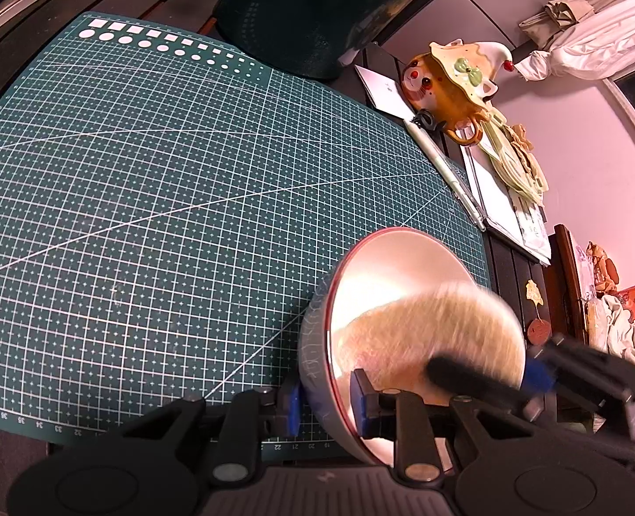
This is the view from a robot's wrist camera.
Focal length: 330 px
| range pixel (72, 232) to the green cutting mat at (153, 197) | 5.1 centimeters |
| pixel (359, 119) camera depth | 28.7 centimeters |
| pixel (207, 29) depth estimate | 23.1 centimeters |
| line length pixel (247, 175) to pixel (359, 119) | 14.2 centimeters |
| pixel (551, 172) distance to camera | 111.5 centimeters |
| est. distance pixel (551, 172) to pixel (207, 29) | 143.2 centimeters |
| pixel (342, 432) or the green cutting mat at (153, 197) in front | pixel (342, 432) |
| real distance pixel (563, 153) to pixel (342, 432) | 150.9 centimeters |
